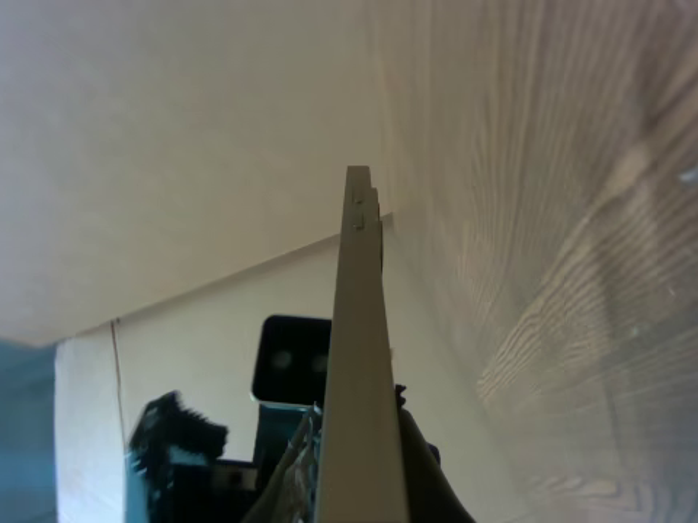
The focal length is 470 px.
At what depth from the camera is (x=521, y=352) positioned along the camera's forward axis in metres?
0.487

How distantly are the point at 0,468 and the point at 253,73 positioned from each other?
150.42 inches

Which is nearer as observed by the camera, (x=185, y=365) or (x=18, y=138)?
(x=18, y=138)

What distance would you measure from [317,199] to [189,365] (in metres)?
0.493

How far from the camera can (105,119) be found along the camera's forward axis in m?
0.551

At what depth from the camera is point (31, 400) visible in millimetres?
3721

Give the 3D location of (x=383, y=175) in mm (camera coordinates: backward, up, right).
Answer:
(-835, 153, 62)

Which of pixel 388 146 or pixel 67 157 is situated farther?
pixel 388 146

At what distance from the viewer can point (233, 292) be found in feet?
3.616

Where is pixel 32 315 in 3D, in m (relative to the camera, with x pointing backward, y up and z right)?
(-0.893, -0.100, -0.580)

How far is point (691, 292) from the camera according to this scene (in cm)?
20.8

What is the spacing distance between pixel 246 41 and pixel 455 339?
559 mm

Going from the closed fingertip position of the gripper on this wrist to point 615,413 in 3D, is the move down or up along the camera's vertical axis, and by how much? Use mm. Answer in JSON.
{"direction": "down", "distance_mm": 75}

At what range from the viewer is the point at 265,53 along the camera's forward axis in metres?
0.541

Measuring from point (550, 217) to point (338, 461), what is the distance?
0.287 meters

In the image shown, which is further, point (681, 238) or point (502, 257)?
point (502, 257)

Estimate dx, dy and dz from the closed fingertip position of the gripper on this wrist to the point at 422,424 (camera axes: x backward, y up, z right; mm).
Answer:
(-805, -279, 137)

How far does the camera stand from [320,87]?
2.007ft

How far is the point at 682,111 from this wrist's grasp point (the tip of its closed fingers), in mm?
174

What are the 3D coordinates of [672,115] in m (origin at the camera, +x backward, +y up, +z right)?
(-0.179, 0.058, 0.129)

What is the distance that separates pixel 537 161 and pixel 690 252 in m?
0.119

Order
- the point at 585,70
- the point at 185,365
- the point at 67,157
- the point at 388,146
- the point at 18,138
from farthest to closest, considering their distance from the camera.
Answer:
the point at 185,365 > the point at 388,146 > the point at 67,157 > the point at 18,138 > the point at 585,70

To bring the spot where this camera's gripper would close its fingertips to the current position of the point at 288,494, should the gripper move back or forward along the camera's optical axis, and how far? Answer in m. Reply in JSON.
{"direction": "back", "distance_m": 0.033}

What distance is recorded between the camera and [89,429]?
40.82 inches

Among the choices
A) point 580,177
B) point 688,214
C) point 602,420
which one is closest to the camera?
point 688,214

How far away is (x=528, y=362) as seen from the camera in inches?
18.85

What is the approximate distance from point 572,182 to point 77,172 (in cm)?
58.9
